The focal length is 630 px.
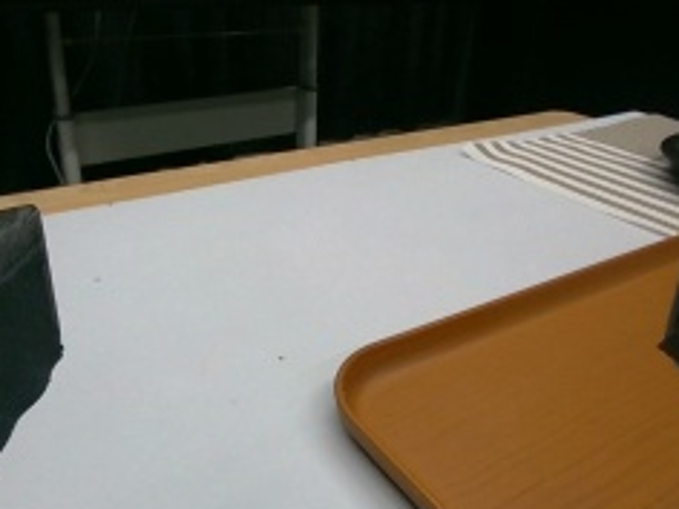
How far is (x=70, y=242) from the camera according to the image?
365mm

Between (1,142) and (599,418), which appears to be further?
(1,142)

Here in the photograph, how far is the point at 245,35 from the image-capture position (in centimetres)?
198.1

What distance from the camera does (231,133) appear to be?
70.92 inches

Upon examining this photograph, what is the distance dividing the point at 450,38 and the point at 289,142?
0.780 metres

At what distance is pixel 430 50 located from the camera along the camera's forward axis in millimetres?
2224

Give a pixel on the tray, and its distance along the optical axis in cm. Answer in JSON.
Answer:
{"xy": [597, 455], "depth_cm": 23.1}

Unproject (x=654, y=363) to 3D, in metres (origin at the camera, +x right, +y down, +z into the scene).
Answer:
(0.142, 0.049, 0.286)

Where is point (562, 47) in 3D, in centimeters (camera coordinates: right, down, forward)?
(41.1, -38.4, 116.8)

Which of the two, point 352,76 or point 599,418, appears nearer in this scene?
point 599,418

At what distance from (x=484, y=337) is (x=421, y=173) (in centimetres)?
24.0

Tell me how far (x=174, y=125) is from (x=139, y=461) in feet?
5.293

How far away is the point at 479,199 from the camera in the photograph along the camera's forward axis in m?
0.464

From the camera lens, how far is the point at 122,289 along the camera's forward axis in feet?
1.053

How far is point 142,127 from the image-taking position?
5.539 feet

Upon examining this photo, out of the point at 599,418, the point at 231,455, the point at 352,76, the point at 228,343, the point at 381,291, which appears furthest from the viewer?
the point at 352,76

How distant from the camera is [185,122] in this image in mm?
1728

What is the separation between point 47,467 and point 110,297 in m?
0.115
